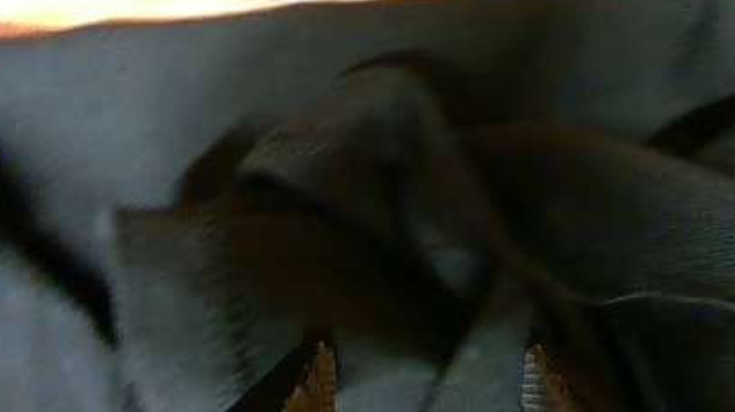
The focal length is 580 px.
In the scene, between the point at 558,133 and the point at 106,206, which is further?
the point at 106,206

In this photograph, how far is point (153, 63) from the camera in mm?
144

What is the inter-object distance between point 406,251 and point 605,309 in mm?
44

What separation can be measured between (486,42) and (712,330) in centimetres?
7.8

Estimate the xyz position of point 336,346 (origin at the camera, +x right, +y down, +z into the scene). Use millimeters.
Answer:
(-5, 26, 110)

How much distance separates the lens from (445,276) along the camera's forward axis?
4.93 inches

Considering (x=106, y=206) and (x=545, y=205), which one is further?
(x=106, y=206)

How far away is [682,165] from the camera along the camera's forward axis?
113 mm

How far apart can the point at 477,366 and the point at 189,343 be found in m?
0.054

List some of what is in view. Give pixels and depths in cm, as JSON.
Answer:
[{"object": "plain black soft fabric garment", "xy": [612, 197], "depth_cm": 11.8}]

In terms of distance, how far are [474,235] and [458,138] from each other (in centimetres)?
2.2

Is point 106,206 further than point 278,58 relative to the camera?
Yes

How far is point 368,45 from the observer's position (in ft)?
0.434

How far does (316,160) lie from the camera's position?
4.90 inches

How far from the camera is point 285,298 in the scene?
0.366ft

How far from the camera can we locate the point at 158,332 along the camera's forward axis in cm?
11.2

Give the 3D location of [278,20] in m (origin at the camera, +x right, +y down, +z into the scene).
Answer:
(-0.020, -0.043, 0.134)

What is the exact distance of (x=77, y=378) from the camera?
173 mm
